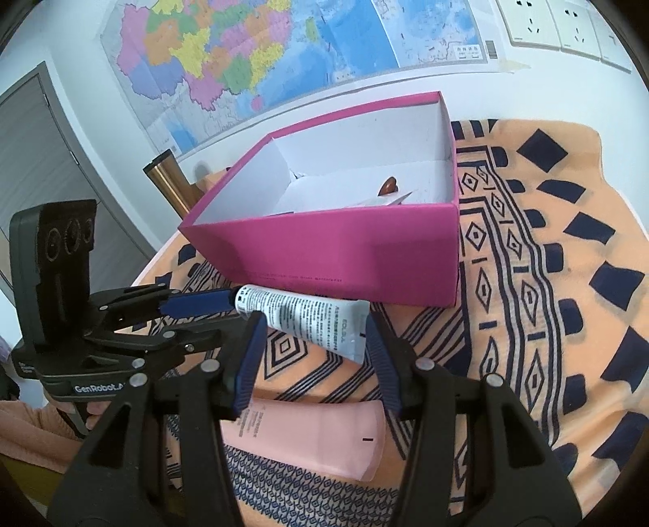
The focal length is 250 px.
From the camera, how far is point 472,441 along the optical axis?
1.93 inches

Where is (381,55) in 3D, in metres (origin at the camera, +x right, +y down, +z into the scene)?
(0.095, -0.283, 0.260)

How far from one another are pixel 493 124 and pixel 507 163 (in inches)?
2.32

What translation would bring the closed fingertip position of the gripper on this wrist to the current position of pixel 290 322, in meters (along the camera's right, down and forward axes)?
(-0.015, 0.002, 0.008)

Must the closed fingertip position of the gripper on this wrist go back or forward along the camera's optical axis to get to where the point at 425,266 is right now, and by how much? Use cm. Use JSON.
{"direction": "forward", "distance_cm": 2.4}

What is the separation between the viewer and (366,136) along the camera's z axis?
1.087ft

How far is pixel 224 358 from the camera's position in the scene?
79mm

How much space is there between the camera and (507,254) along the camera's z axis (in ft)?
0.581

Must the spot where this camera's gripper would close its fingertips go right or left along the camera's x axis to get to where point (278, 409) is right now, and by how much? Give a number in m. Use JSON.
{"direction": "left", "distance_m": 0.027}

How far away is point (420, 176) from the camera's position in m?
0.305

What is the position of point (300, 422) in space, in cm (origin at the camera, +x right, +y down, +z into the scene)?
(-1.0, 11.7, 14.5)

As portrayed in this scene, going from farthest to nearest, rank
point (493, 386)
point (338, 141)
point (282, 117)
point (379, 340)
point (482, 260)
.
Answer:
1. point (282, 117)
2. point (338, 141)
3. point (482, 260)
4. point (379, 340)
5. point (493, 386)

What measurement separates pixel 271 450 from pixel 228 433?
0.124 feet

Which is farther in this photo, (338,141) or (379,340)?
(338,141)

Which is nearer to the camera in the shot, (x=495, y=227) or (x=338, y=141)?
(x=495, y=227)

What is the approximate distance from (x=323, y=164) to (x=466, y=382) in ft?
1.287

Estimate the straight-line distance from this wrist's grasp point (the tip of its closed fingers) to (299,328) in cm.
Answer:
1.2

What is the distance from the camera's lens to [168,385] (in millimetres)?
66

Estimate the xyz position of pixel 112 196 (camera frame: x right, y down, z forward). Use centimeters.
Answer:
(-117.6, -34.3, 107.1)

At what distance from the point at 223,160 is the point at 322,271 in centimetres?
50.5

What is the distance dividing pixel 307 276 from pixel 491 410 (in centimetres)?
19.0

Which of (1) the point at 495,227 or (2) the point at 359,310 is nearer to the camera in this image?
(2) the point at 359,310

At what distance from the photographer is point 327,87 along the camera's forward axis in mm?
335

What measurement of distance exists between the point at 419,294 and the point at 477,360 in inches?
2.76

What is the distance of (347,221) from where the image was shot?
0.150m

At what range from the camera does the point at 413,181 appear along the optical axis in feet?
1.001

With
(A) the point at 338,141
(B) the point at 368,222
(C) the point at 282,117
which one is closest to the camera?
(B) the point at 368,222
